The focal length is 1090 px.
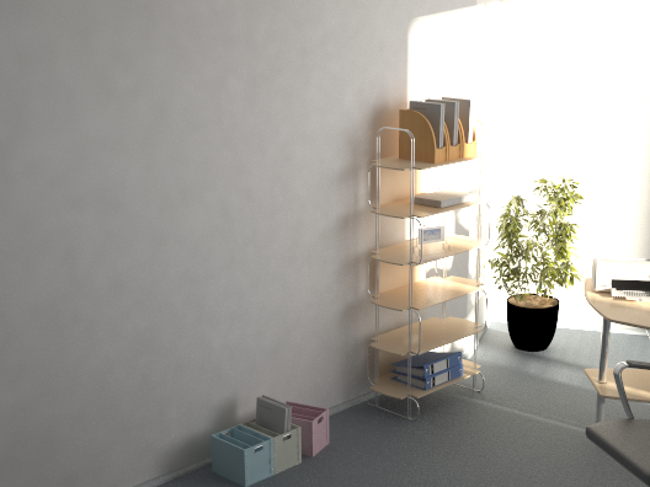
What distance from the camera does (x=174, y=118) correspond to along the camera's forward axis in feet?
16.1

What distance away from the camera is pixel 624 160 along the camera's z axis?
276 inches

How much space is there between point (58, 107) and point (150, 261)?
83 centimetres

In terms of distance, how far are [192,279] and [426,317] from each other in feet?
5.99

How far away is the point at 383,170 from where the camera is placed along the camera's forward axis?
586 centimetres

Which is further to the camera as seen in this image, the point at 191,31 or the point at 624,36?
the point at 624,36

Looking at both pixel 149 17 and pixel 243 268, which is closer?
pixel 149 17

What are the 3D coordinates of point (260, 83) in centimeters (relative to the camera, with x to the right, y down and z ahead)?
(-31, -76, 523)

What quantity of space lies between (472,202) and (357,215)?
629 mm

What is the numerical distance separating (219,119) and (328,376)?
63.8 inches

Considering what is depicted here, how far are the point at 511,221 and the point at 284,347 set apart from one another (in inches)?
73.4

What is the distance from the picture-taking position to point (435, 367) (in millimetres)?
5966

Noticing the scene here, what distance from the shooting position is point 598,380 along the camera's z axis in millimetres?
5627

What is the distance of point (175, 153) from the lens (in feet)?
16.2

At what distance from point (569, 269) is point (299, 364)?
2.39 meters

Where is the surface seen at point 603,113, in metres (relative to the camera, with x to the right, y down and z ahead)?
(1.78, -0.83, 6.99)

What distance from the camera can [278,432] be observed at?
5306 mm

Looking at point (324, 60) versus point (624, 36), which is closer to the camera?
point (324, 60)

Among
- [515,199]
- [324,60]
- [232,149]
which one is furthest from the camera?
[515,199]

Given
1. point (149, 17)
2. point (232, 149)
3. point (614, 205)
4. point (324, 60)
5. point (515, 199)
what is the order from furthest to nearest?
point (614, 205) > point (515, 199) > point (324, 60) > point (232, 149) > point (149, 17)

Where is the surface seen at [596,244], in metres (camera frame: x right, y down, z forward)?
(1.79, 0.01, 7.19)

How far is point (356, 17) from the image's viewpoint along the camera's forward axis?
221 inches

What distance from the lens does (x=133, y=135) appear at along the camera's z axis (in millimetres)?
4766
